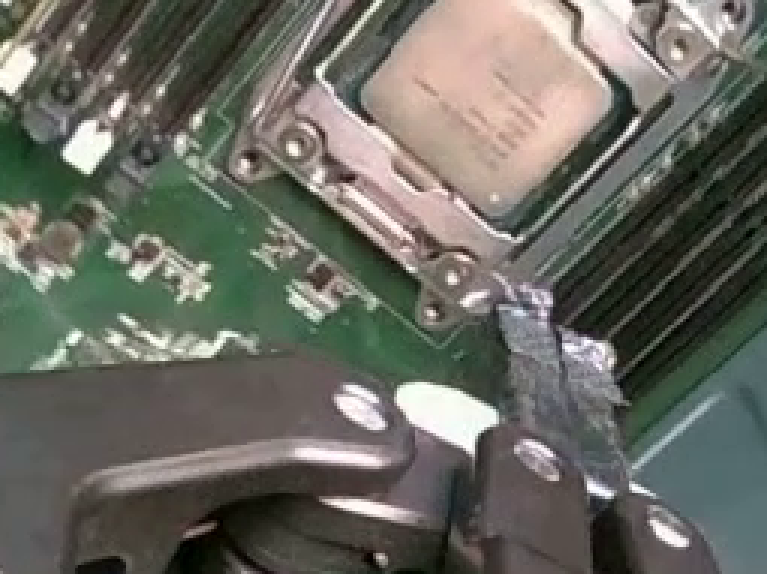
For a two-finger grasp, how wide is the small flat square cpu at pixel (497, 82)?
Maybe 0.043 m.
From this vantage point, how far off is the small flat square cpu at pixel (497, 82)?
I'd say 0.250 m.
